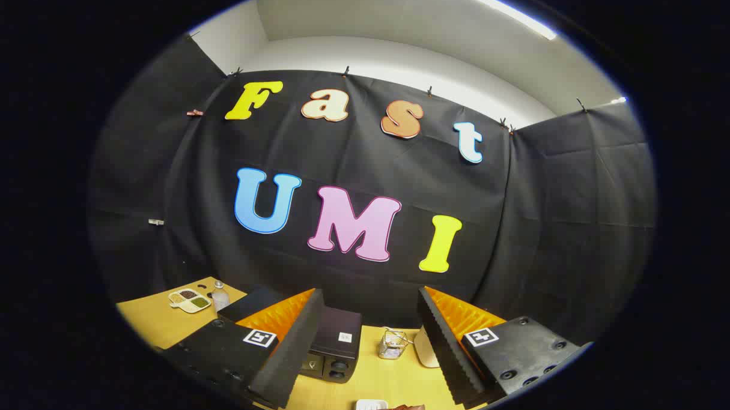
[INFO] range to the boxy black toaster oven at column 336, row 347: 0.310 m
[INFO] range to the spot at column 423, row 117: 0.913 m
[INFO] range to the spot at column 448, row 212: 0.857 m
